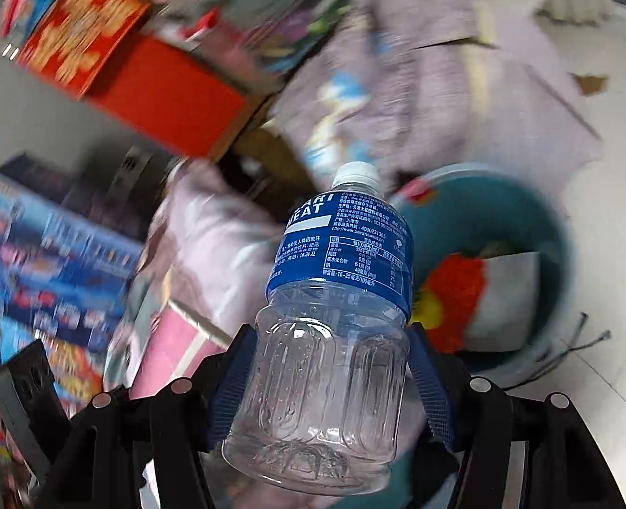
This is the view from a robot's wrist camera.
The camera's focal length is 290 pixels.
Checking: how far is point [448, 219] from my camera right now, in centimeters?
Approx. 35.5 centimeters.
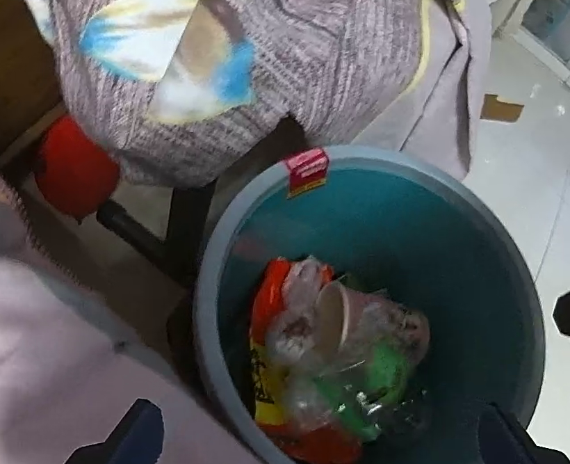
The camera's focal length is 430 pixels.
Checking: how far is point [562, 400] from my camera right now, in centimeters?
Approx. 69.7 centimeters.
